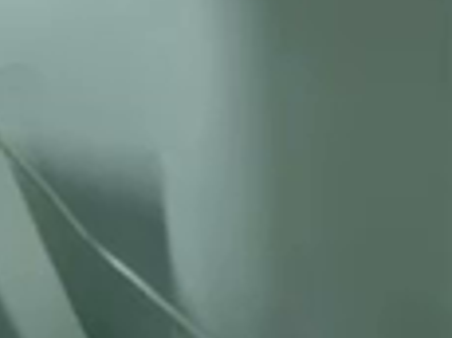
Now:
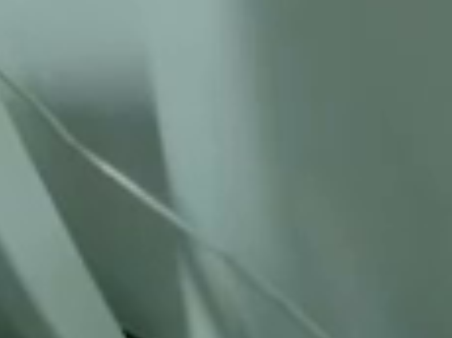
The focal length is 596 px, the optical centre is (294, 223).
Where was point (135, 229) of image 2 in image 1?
[136, 315]
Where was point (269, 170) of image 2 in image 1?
[267, 280]
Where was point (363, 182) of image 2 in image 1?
[353, 304]
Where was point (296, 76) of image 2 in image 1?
[298, 206]
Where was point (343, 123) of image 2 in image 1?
[338, 253]
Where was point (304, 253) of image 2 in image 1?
out of view
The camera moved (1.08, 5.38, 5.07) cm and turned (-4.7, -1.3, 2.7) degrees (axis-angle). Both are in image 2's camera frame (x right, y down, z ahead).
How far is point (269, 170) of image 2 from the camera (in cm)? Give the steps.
Match in image 1: (267, 280)
Lens distortion: small
Without the rotation = (267, 280) rotated by (4.7, 1.3, -2.7) degrees = (282, 232)
Parallax in y = 232 - 170 = 62 px
Pixels from centre = 232 - 223 = 9 px
Depth = (focal length * move down - pixels from centre * move ahead) / parallax = (596 * 5.38 - 9 * 5.07) / 62 = (3206.48 - 45.63) / 62 = 3160.85 / 62 = 51.0 cm
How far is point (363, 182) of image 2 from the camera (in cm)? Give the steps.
Match in image 1: (353, 304)
Lens distortion: small
Without the rotation = (353, 304) rotated by (4.7, 1.3, -2.7) degrees = (369, 252)
Parallax in y = 252 - 182 = 70 px
Pixels from centre = 252 - 223 = 29 px
Depth = (focal length * move down - pixels from centre * move ahead) / parallax = (596 * 5.38 - 29 * 5.07) / 70 = (3206.48 - 147.03) / 70 = 3059.45 / 70 = 43.7 cm
